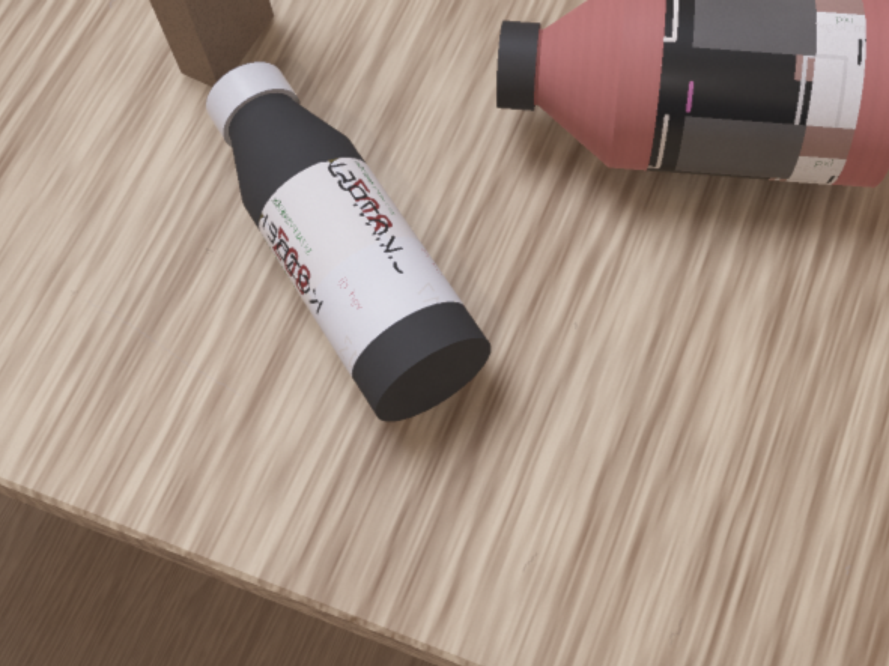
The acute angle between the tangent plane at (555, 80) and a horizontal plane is 59°.
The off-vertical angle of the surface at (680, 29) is 81°.
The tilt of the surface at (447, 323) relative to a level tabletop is 30°.
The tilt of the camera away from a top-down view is 24°.
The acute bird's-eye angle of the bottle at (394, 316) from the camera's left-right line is 59°.
